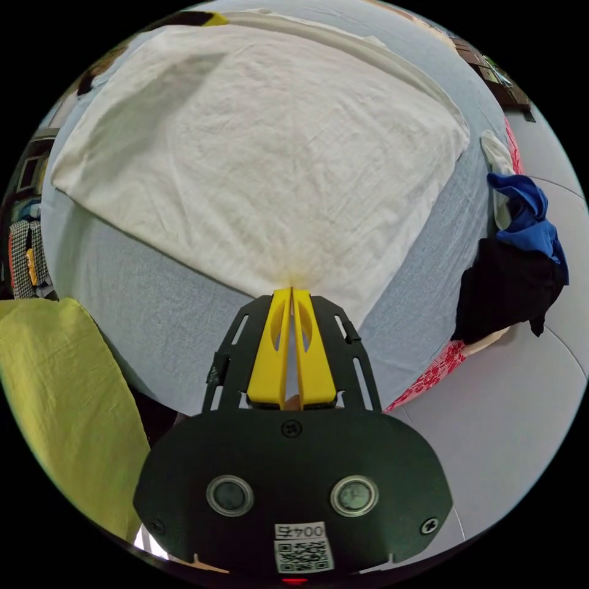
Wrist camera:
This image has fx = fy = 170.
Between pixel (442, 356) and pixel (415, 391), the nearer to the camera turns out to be pixel (442, 356).
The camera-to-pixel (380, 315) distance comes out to 31.6 centimetres.
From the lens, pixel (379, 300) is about 30.1 centimetres away.
